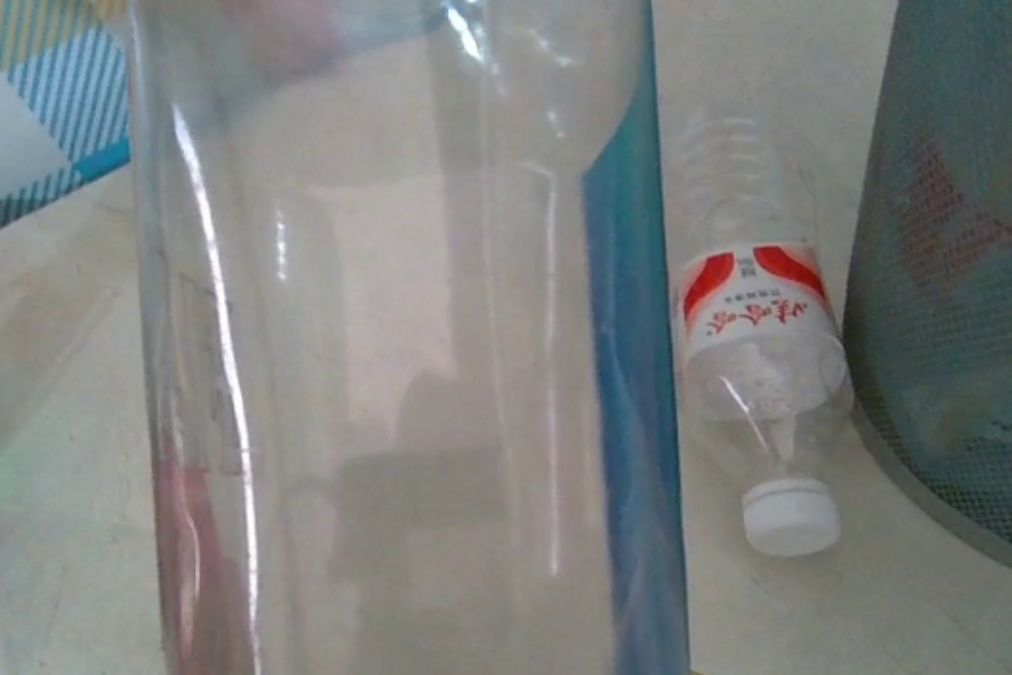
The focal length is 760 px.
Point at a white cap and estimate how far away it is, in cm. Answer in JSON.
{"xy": [792, 520], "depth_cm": 26.4}
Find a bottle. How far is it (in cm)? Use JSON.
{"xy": [405, 277], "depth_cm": 6.3}
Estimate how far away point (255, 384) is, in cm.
6.3
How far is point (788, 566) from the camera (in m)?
0.300
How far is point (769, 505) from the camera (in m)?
0.270
